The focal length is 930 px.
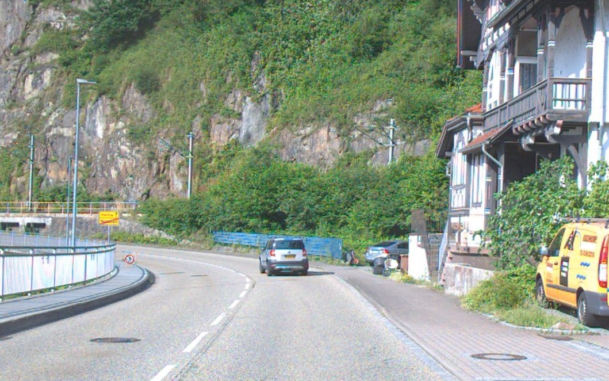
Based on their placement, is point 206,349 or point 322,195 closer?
point 206,349

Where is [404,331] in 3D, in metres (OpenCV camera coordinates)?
(1.83, 2.45, 16.80)

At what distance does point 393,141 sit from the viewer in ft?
252

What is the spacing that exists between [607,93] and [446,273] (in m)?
6.65

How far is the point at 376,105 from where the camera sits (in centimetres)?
7896

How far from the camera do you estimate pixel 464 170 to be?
31.8 m

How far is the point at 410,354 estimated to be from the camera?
1345 centimetres

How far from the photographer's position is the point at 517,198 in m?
22.4

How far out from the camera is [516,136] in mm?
27653

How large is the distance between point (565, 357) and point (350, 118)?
6737cm

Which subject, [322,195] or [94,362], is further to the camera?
[322,195]

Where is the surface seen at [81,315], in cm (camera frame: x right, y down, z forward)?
(-501, 268, 2097)

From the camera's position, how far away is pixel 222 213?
2720 inches

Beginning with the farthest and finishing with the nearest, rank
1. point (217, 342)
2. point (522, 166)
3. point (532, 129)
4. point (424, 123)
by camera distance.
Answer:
point (424, 123) > point (522, 166) > point (532, 129) > point (217, 342)

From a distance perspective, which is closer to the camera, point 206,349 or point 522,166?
point 206,349

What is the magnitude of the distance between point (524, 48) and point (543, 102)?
4.26 m

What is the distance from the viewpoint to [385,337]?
52.1ft

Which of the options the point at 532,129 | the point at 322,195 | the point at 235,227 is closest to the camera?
the point at 532,129

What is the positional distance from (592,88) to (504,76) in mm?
5431

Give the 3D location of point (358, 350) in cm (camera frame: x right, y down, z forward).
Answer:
(82, 231, 1399)

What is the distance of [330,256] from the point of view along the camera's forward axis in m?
51.1

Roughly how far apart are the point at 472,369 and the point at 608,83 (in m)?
14.1

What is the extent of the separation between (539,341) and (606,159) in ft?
33.1
